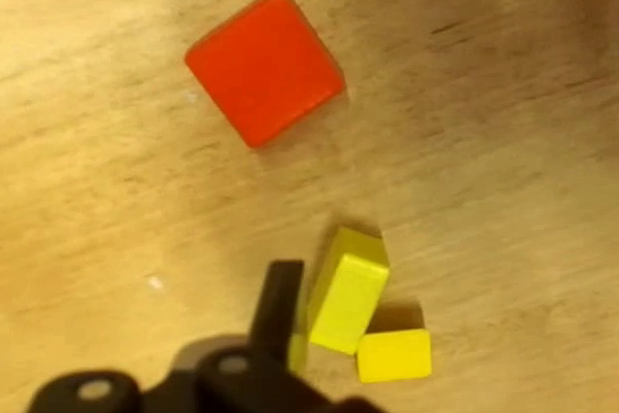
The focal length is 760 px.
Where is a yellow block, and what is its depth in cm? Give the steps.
Pixel: (352, 274)
Edges: (326, 346), (368, 235)
Apparent size = √((368 − 326)² + (346 − 235)²) = 119 px
True size ≈ 4.2 cm
Depth = focal length × true size / apparent size = 760 × 4.2 / 119 = 26.8 cm
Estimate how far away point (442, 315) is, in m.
0.303
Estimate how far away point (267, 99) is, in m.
0.239
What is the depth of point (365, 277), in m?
0.262
